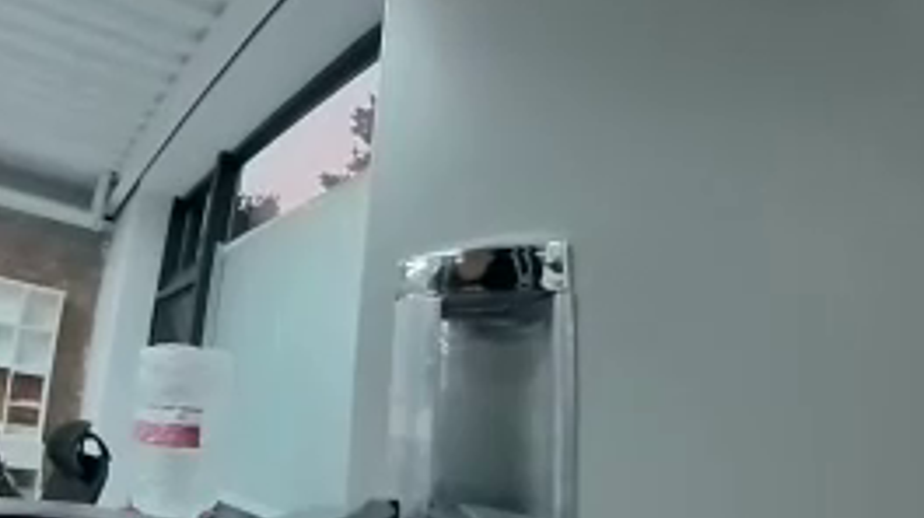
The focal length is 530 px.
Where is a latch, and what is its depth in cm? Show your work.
Location: (491, 358)
Edges: (390, 397), (575, 397)
Apparent size = 575 − 390 = 185 px
Real size ≈ 4.1 cm
Distance from the camera = focal length × real size / apparent size = 530 × 4.1 / 185 = 11.7 cm
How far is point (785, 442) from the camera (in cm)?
8.5
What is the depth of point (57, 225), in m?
3.609
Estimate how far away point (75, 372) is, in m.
3.482
